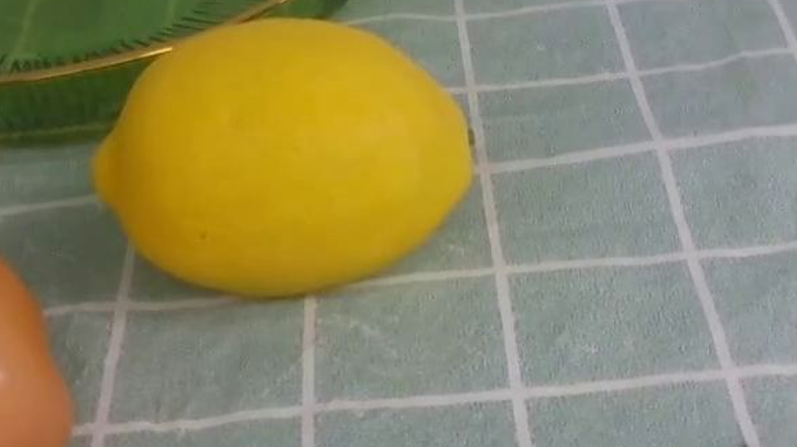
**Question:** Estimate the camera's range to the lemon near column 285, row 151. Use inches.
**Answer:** The camera is 10.9 in from the lemon near column 285, row 151.

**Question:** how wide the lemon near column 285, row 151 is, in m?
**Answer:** About 0.090 m, judging by the image.

